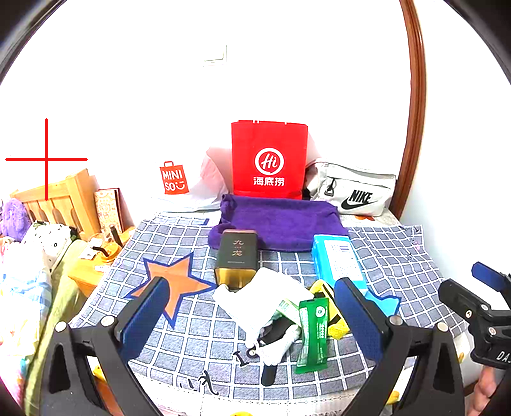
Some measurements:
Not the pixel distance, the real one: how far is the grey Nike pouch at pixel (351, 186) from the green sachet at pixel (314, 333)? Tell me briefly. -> Roughly 19 inches.
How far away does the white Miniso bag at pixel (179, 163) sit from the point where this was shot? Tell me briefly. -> That's 19 inches.
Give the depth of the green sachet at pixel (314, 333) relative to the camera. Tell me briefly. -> The green sachet at pixel (314, 333) sits about 10 inches away.
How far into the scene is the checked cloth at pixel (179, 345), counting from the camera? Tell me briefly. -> 10 inches or so.
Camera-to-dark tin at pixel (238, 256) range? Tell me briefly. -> About 14 inches.
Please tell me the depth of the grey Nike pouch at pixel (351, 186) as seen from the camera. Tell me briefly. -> Estimated at 23 inches.
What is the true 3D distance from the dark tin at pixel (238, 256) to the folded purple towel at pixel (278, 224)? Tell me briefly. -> I'd say 9 inches.
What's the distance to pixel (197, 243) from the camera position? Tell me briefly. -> About 19 inches.
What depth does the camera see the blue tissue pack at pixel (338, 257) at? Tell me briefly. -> Depth: 14 inches.
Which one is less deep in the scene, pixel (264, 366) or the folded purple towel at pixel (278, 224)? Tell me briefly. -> Pixel (264, 366) is nearer the lens.
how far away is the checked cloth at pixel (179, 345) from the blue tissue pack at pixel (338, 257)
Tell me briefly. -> I'd say 13 inches.
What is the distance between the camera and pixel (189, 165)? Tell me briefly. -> Depth: 19 inches.
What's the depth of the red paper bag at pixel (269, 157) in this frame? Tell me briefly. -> The depth is 22 inches.
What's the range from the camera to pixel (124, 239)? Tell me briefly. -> 29 inches from the camera.
